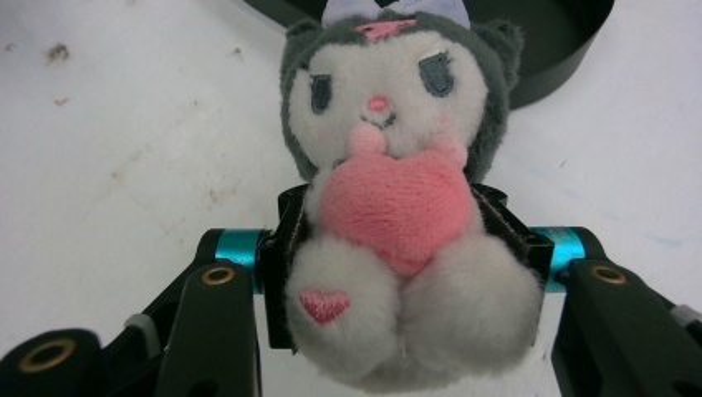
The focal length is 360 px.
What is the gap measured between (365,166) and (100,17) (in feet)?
1.125

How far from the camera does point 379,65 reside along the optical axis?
0.084m

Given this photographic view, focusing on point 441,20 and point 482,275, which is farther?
point 441,20

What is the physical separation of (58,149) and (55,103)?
0.149 ft

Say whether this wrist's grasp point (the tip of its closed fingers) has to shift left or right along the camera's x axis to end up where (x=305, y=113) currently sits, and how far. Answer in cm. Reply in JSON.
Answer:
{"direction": "left", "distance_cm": 2.0}

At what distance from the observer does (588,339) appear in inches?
2.44

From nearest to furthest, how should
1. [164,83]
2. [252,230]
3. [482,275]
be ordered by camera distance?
[482,275]
[252,230]
[164,83]

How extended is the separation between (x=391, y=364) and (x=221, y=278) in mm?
38

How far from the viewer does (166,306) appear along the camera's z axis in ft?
0.234

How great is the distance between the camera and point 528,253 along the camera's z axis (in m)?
0.079

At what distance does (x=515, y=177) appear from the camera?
193mm

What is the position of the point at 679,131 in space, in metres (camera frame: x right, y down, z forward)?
(0.177, -0.036, 0.192)

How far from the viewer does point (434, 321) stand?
0.216ft

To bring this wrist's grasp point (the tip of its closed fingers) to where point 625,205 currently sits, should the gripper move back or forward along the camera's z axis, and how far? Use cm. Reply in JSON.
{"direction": "forward", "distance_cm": 6.7}

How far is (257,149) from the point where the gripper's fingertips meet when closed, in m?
0.134

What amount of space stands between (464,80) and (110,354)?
92mm

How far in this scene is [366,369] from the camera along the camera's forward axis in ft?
0.226

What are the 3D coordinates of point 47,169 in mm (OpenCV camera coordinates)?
(-204, -19, 240)

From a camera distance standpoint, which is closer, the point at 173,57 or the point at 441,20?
the point at 441,20

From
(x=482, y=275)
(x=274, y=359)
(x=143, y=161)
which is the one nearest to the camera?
(x=482, y=275)

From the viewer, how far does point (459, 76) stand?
0.285ft

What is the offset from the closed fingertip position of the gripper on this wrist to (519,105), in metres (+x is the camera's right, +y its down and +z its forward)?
(0.088, -0.060, 0.093)

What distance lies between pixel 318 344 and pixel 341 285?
0.49 inches

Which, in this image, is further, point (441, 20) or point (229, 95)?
point (229, 95)

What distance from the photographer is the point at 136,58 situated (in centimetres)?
27.3

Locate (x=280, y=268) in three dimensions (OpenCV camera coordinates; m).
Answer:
(-0.016, 0.016, 0.081)

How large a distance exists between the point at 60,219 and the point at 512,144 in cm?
27.6
